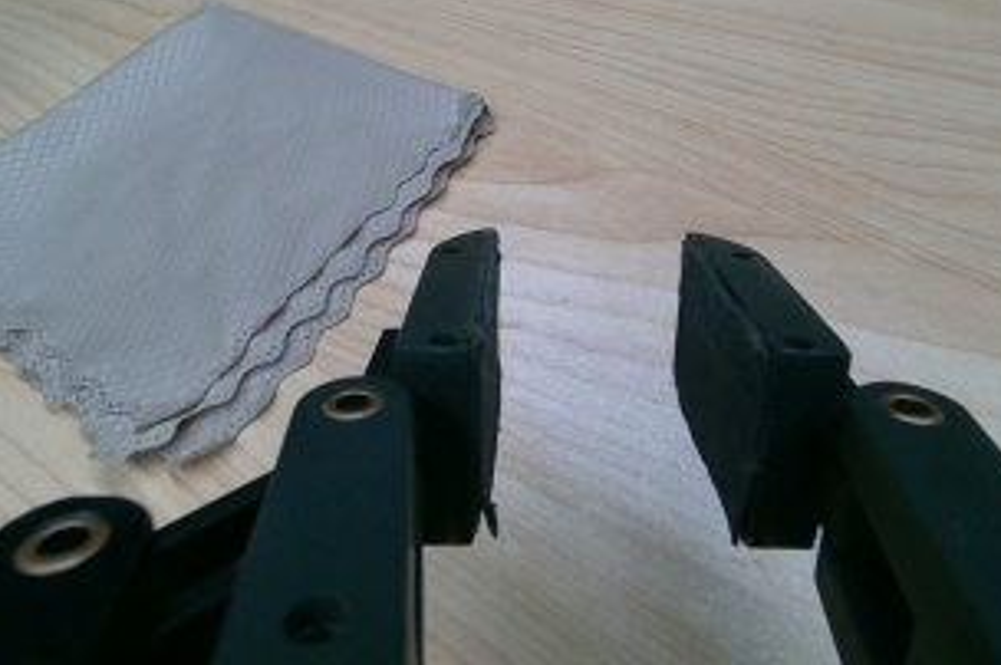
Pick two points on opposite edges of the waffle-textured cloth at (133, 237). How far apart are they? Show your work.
True span ≈ 12.5 cm
Opposite edges: (16, 364), (317, 41)
Span in pixels = √((317 - 16)² + (364 - 41)²) = 442 px
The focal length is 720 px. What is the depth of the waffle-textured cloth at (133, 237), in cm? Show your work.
Depth = focal length × true span / span in pixels = 720 × 12.5 / 442 = 20.4 cm
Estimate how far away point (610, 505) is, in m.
0.135
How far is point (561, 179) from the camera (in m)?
0.188
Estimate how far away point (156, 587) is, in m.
0.059
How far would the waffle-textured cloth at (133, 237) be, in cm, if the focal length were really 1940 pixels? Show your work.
Depth = focal length × true span / span in pixels = 1940 × 12.5 / 442 = 54.9 cm
